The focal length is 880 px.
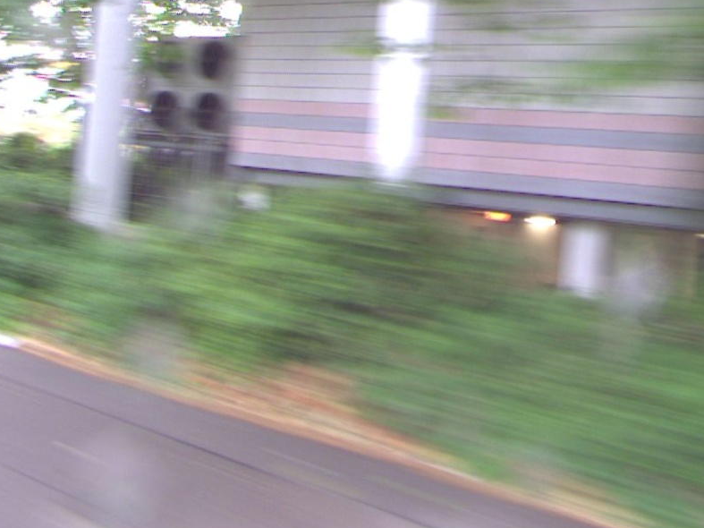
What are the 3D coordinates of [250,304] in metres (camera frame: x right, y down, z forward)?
(-0.62, 0.24, 5.65)

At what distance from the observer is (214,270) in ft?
21.4

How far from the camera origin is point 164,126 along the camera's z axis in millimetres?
21323

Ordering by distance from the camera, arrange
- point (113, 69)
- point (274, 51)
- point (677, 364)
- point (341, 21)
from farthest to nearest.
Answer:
point (274, 51) > point (341, 21) > point (113, 69) > point (677, 364)

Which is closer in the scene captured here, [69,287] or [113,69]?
[69,287]

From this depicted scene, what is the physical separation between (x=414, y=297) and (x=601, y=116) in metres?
1.71

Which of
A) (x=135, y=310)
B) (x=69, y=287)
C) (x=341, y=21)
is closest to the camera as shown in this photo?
(x=135, y=310)

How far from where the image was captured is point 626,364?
13.9 ft

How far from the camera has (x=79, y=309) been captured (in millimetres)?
6769

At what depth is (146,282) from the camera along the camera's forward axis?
21.3 ft

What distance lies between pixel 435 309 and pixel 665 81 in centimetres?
259

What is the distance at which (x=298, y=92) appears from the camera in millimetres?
16665

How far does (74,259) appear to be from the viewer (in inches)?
301

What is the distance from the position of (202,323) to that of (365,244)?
131 centimetres

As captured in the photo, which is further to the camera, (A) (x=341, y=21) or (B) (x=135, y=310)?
(A) (x=341, y=21)

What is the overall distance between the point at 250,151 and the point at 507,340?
1293cm

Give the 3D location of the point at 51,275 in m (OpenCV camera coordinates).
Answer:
(-2.29, 0.07, 7.19)

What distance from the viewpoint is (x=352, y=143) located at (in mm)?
15860

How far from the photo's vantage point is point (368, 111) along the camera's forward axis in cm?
1564

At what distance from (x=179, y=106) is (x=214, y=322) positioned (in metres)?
15.5

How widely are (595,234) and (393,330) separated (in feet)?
27.8

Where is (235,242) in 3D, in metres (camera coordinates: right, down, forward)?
(-0.81, -0.15, 6.41)

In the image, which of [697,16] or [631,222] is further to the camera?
[631,222]
